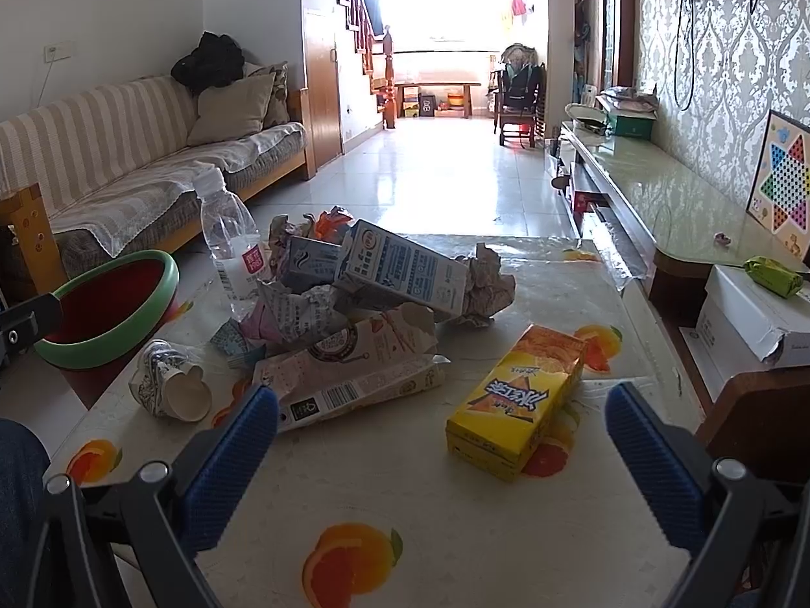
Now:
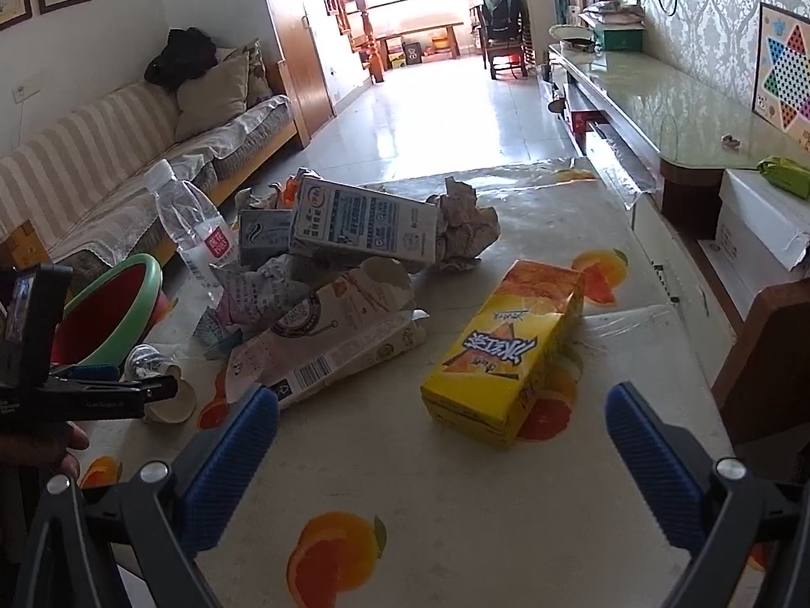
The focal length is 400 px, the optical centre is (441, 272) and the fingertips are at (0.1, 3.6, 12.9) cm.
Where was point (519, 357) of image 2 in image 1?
[533, 405]
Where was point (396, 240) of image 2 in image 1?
[432, 291]
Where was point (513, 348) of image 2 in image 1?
[529, 397]
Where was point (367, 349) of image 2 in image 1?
[393, 382]
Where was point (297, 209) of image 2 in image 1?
[350, 247]
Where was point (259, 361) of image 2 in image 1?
[292, 378]
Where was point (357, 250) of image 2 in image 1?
[397, 294]
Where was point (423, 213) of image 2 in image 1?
[456, 271]
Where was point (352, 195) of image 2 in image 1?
[399, 244]
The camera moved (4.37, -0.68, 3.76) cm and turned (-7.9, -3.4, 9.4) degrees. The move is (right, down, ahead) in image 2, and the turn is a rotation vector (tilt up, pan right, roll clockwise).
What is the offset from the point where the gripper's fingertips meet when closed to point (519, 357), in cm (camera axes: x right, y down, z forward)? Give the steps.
Match in image 1: (533, 405)
Lens distortion: too large to triangulate
Estimated depth ≈ 22.3 cm
Right of the camera ≈ 4.5 cm
Down from the camera ≈ 4.9 cm
Offset = (right, down, depth) − fingertips = (4.5, 4.9, 22.3) − (0.1, 3.6, 12.9) = (4.4, 1.3, 9.4) cm
Between the fingers? no
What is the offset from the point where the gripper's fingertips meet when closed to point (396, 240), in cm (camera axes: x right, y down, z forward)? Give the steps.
Match in image 1: (432, 291)
Lens distortion: small
With the camera's turn undone = (432, 291) rotated by (7.9, 3.4, -9.4) degrees = (454, 235)
Shift in x = 454 − 396 = 58 px
Pixels from centre = 454 − 441 = 13 px
Depth = (focal length × move right − pixels from centre × move ahead) / shift = (400 × 4.37 − 13 × 3.76) / 58 = (1748 − 48.88) / 58 = 1699.12 / 58 = 29.3 cm
Right of the camera = (x − centre x) × depth / focal length = (396 − 441) × 29.3 / 400 = -3.3 cm
Down from the camera = (y − centre y) × depth / focal length = (240 − 272) × 29.3 / 400 = -2.3 cm
Offset = (right, down, depth) − fingertips = (-3.3, -2.3, 29.3) − (0.1, 3.6, 12.9) = (-3.4, -5.9, 16.4) cm
Between the fingers? no
